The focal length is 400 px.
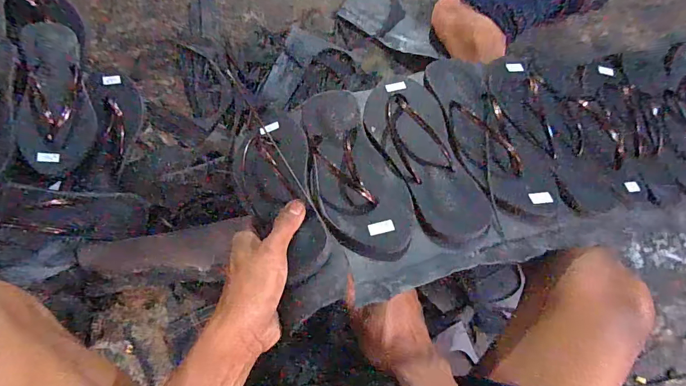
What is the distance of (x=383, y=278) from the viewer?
0.368 meters

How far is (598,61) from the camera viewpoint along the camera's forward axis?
1.919ft

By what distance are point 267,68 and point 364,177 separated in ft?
1.040

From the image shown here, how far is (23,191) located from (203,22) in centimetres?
36.3

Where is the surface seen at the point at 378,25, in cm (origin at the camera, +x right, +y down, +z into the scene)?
(5.7, -26.4, 62.8)

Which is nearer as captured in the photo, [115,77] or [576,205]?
[576,205]

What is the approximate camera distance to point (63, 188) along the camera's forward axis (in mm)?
580

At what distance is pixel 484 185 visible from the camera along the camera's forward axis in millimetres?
416

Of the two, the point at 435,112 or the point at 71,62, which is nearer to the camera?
the point at 435,112

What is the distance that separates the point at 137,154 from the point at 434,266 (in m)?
0.498

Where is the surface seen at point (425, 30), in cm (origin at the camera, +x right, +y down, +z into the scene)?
(13.0, -25.6, 62.6)

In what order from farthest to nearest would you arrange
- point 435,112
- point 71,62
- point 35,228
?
point 71,62 → point 35,228 → point 435,112

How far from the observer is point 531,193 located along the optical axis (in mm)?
420

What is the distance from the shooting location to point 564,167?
442 mm

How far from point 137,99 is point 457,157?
50.8cm

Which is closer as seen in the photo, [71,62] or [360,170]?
[360,170]

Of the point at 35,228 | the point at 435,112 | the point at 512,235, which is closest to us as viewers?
the point at 512,235

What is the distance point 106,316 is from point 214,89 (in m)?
0.380

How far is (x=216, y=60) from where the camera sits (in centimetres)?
64.0

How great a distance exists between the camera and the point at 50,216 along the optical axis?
0.569m

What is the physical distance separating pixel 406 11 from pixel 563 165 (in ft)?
1.153

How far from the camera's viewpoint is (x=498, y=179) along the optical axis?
1.376ft

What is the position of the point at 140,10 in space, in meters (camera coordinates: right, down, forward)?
(-0.332, -0.301, 0.656)
